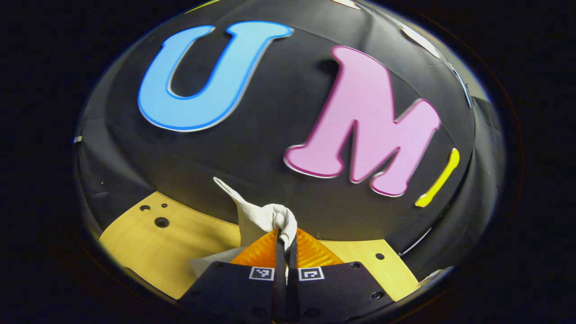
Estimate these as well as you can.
The scene depth at pixel (344, 128) is 24.1 centimetres.
Taking depth into account, pixel (287, 67) and pixel (345, 112) are 13.5 centimetres apart.
Between pixel (395, 141) and pixel (344, 128), the distance is 13.8 centimetres.
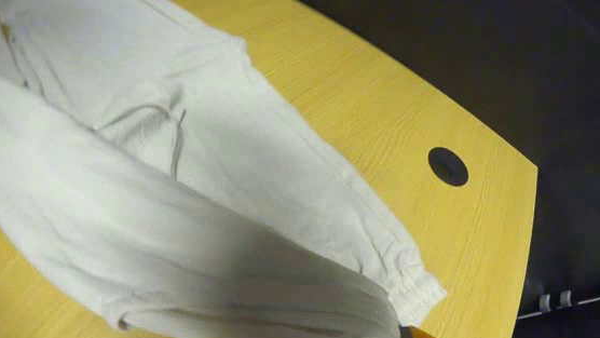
The scene depth at pixel (589, 169) is 35.4 centimetres.
Taking depth into account, pixel (496, 142) and pixel (467, 257) are 23.5 centimetres apart.
Between pixel (164, 268) and pixel (589, 169), the distance is 51.1 centimetres.
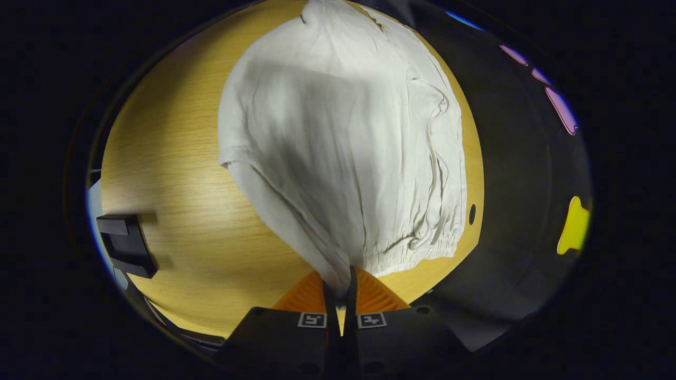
The scene depth at pixel (268, 186) is 10.0 centimetres.
Taking depth into account, pixel (268, 186) and pixel (457, 156) are 30.2 centimetres apart.
Between pixel (280, 103) and pixel (422, 100), the distance is 19.7 centimetres.
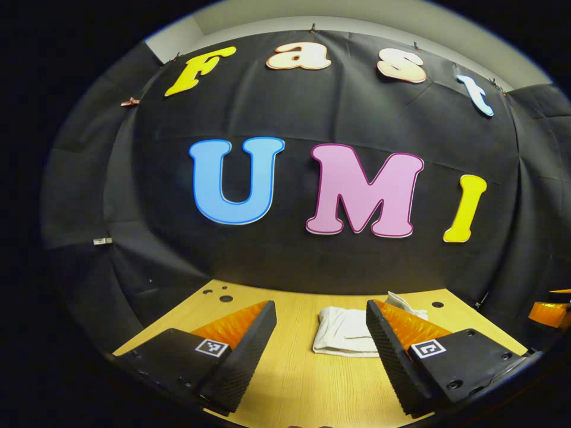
The scene depth at pixel (339, 106) is 48.4 centimetres.
Taking depth into account, pixel (445, 116) and pixel (339, 106) are 38.8 centimetres apart.
Between pixel (449, 163) and pixel (397, 153), the distance is 21.5 centimetres.
